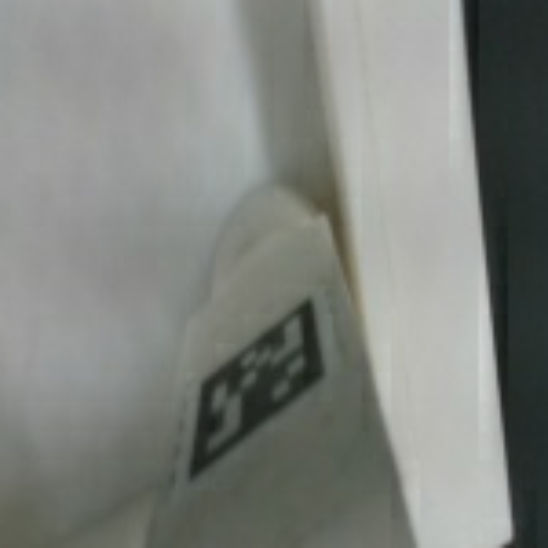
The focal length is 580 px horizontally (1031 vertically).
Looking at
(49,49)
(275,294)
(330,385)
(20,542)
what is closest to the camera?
(330,385)

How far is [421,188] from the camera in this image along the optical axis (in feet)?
0.407

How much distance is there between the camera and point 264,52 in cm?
14.2

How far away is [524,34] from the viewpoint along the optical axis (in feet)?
0.489

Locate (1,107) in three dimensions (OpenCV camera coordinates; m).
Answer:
(-0.065, -0.022, 0.139)

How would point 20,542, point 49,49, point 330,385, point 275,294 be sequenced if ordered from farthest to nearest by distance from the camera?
point 20,542 → point 49,49 → point 275,294 → point 330,385

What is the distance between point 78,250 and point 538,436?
133 mm

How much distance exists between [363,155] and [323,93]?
0.067ft

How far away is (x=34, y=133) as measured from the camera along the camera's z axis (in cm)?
14.1

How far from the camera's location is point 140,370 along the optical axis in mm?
153

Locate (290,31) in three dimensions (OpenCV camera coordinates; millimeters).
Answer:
(4, -33, 141)

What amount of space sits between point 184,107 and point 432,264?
0.063 m

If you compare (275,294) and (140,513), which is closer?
(275,294)

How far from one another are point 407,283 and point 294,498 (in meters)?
0.070

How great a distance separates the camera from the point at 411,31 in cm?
11.8

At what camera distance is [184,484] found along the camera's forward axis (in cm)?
8.0

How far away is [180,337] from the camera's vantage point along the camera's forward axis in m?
0.152

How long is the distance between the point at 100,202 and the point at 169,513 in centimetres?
8.0

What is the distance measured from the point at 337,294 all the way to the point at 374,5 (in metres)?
0.040

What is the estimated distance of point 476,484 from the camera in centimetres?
13.8

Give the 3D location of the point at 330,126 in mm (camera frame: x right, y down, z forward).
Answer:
(13, -19, 133)

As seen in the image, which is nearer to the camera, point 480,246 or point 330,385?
point 330,385
